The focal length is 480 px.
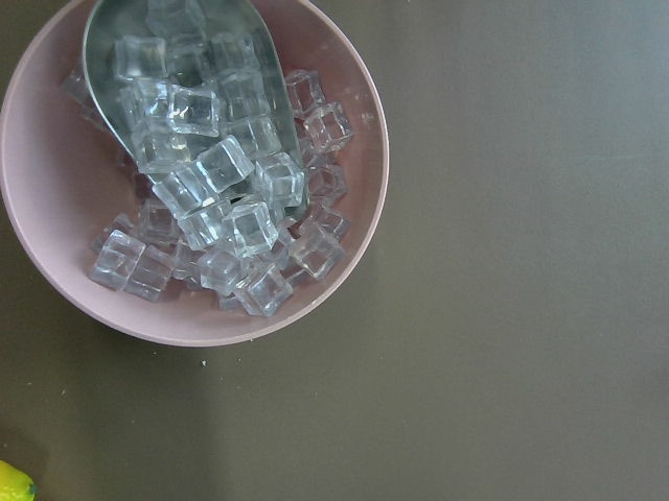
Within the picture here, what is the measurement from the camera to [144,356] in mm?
345

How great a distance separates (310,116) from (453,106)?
0.398 ft

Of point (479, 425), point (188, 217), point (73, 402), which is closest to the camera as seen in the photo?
point (188, 217)

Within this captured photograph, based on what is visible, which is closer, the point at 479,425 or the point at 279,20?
the point at 279,20

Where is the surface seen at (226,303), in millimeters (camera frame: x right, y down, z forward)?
(-67, 33, 295)

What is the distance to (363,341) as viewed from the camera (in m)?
0.360

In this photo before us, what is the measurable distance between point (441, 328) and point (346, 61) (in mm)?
205

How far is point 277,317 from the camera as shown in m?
0.270

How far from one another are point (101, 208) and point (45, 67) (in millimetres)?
89

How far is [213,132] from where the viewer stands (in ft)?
0.854

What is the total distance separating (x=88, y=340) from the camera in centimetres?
34.2

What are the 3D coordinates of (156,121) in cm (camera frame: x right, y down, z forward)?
(-9.6, -6.8, 25.8)

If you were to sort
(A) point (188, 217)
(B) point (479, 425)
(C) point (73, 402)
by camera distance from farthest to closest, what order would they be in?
(B) point (479, 425) > (C) point (73, 402) > (A) point (188, 217)

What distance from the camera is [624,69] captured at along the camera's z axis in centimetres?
37.4

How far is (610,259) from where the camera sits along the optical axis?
376 mm

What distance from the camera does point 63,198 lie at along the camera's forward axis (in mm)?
280

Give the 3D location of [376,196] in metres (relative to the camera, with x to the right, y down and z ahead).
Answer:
(0.023, -0.029, 0.267)

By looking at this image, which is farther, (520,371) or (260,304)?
(520,371)

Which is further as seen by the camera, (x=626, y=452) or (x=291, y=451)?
(x=626, y=452)

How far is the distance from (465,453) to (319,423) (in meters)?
0.115

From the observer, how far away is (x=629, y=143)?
376 millimetres

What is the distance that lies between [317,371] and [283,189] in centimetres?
15.5

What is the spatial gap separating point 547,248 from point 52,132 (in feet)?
1.127
